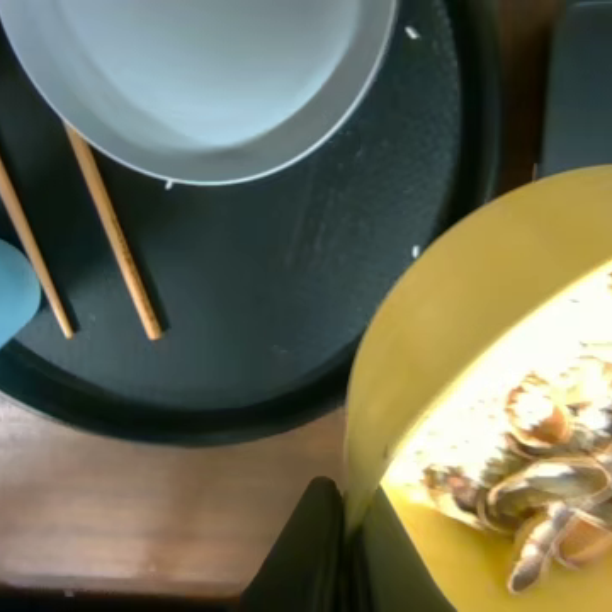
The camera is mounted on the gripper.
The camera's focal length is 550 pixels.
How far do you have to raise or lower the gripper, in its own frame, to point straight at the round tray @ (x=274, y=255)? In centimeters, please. Down: 3.3 cm
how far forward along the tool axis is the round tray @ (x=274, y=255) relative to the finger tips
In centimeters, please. Roughly 22.1 cm
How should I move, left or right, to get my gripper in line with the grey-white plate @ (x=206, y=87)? Left
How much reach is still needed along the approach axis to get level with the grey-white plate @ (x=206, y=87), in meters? Roughly 0.228 m
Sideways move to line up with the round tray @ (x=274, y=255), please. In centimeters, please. Left: 4.0 cm
